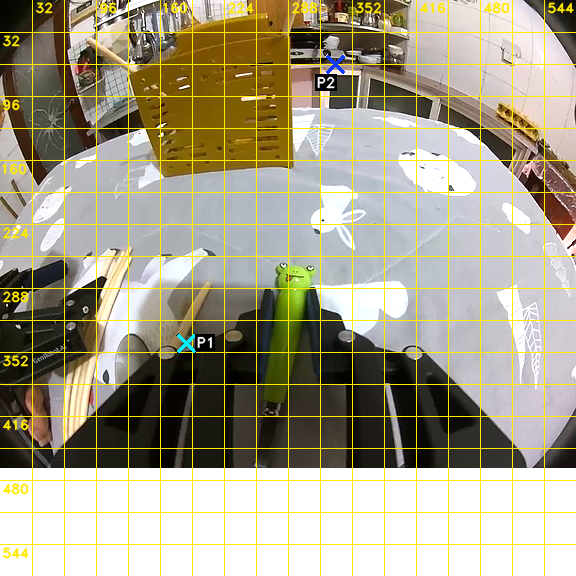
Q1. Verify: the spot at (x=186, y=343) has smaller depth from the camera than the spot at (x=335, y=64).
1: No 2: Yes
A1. 2

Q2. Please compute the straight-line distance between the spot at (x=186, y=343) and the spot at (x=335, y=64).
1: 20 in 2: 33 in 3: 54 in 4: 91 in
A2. 3

